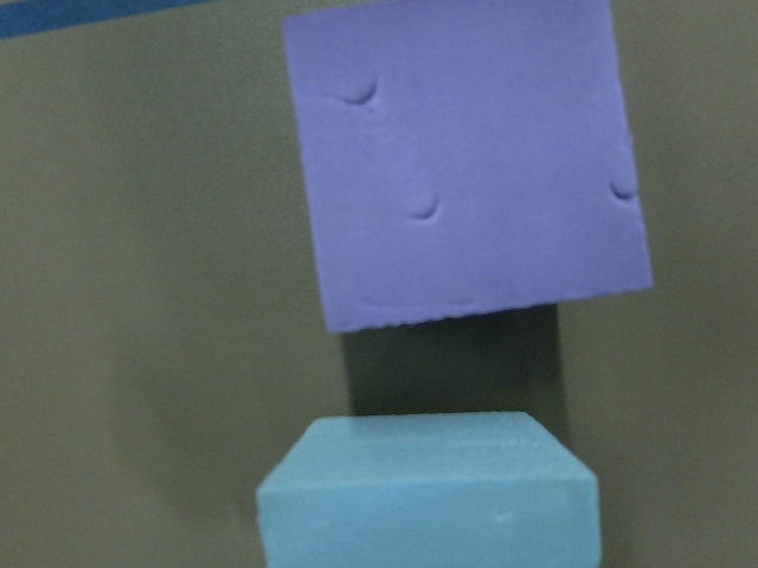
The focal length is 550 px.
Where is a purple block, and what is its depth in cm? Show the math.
Pixel: (467, 139)
Endpoints: (304, 176), (628, 129)
Apparent size = √((628 - 304)² + (176 - 129)²) = 327 px
Real size ≈ 6.0 cm
Depth = focal length × real size / apparent size = 550 × 6.0 / 327 = 10.1 cm
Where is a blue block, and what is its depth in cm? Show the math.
Pixel: (475, 490)
Endpoints: (258, 490), (597, 490)
Apparent size = 597 - 258 = 339 px
Real size ≈ 6.0 cm
Depth = focal length × real size / apparent size = 550 × 6.0 / 339 = 9.7 cm
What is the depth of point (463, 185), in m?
0.101
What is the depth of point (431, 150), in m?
0.101
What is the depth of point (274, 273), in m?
0.162
